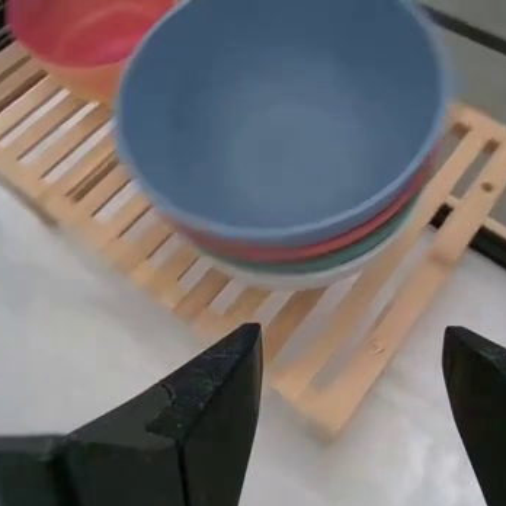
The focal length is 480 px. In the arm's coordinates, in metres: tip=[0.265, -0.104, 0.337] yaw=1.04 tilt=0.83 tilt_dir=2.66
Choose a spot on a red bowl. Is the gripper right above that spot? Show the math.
Red bowl: pixel (252, 252)
Spot straight below the gripper: (345, 464)
Offset right in the picture ≈ -0.040 m
Offset up in the picture ≈ 0.061 m
Picture right, in the arm's axes = (cos(yaw), sin(yaw)) = (cos(1.04), sin(1.04)) = (0.506, 0.862)
Picture up, in the arm's axes = (-sin(yaw), cos(yaw)) = (-0.862, 0.506)
Move = offset right · picture right + offset up · picture up = -0.040 · (0.506, 0.862) + 0.061 · (-0.862, 0.506) = (-0.073, -0.004) m
Target = tip + move = (0.265, -0.104) + (-0.073, -0.004) = (0.192, -0.108) m
Length of the move = √((-0.073)² + (-0.004)²) = 0.073 m
Lined up (within 0.02 m)? 0.073 ≥ 0.02, so no
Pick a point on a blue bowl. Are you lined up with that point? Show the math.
Blue bowl: pixel (281, 106)
Spot straight below the gripper: (345, 464)
Offset right in the picture ≈ -0.033 m
Offset up in the picture ≈ 0.169 m
Picture right, in the arm's axes = (cos(yaw), sin(yaw)) = (cos(1.04), sin(1.04)) = (0.506, 0.862)
Picture up, in the arm's axes = (-sin(yaw), cos(yaw)) = (-0.862, 0.506)
Move = offset right · picture right + offset up · picture up = -0.033 · (0.506, 0.862) + 0.169 · (-0.862, 0.506) = (-0.162, 0.057) m
Target = tip + move = (0.265, -0.104) + (-0.162, 0.057) = (0.103, -0.047) m
Length of the move = √((-0.162)² + 0.057²) = 0.172 m
Lined up (within 0.02 m)? 0.172 ≥ 0.02, so no
